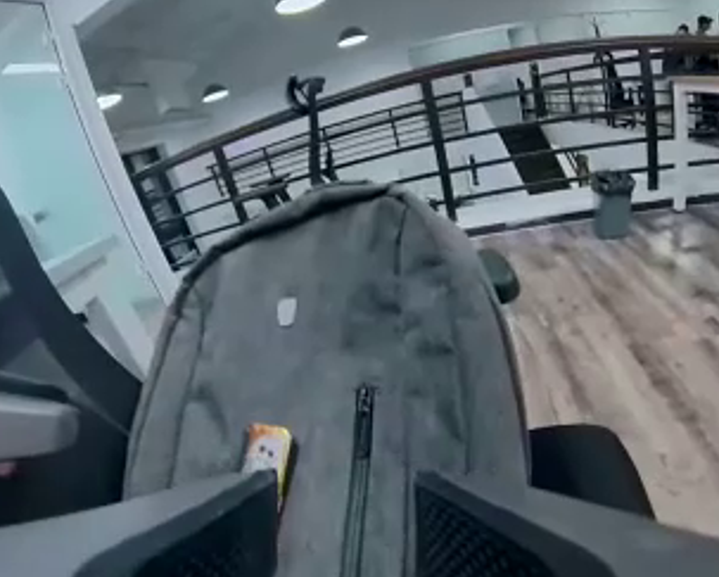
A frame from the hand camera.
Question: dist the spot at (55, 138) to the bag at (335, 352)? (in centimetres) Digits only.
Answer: 263.6

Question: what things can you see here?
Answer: a grey backpack, a small yellow and orange packet, a trash bin, a railing, ceiling lamps and a wood-look floor.

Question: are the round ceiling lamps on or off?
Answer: they're on.

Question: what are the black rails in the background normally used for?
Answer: they're there to stop people from falling over the edge.

